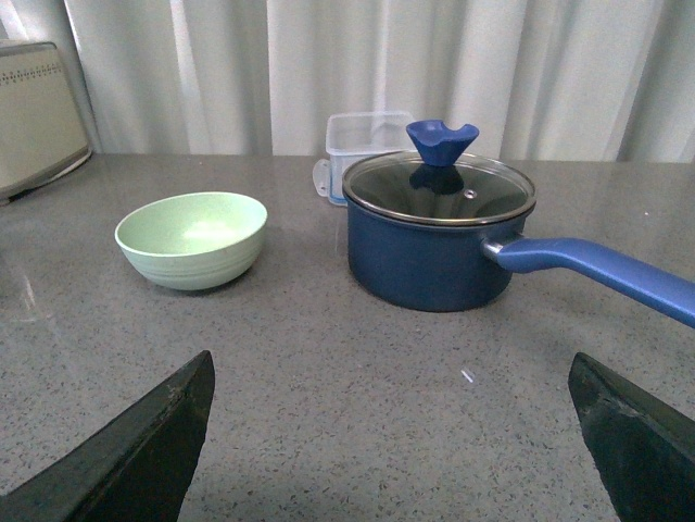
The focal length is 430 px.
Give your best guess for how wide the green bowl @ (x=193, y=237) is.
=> Roughly 11.6cm.
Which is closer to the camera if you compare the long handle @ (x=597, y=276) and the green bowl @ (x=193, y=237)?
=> The long handle.
